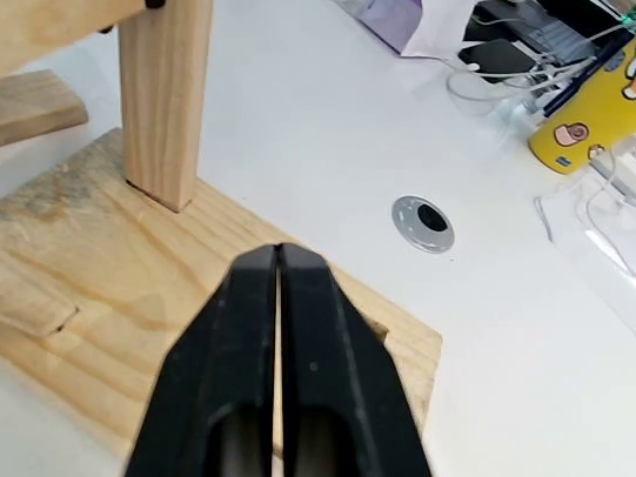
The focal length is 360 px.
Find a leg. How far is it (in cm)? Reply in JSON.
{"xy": [163, 40], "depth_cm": 14.9}
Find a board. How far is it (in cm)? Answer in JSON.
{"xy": [140, 266], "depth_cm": 18.7}
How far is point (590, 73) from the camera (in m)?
0.42
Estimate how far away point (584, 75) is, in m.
0.43
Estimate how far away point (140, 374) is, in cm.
16.0
